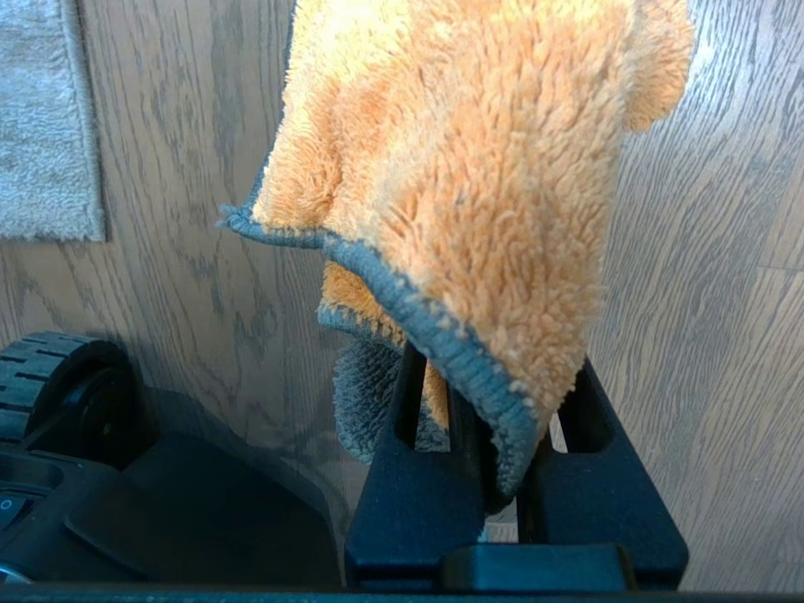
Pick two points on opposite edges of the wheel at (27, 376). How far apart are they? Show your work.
Actual span ≈ 6.1 cm
Opposite edges: (7, 347), (52, 410)
Span in pixels = √((52 - 7)² + (410 - 347)²) = 77 px
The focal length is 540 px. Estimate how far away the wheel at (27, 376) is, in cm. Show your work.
Distance = focal length × actual span / span in pixels = 540 × 6.1 / 77 = 42.8 cm
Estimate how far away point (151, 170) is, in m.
0.432
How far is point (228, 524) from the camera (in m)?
0.457
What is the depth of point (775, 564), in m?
0.554
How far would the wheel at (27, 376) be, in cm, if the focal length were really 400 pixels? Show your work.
Distance = focal length × actual span / span in pixels = 400 × 6.1 / 77 = 31.7 cm
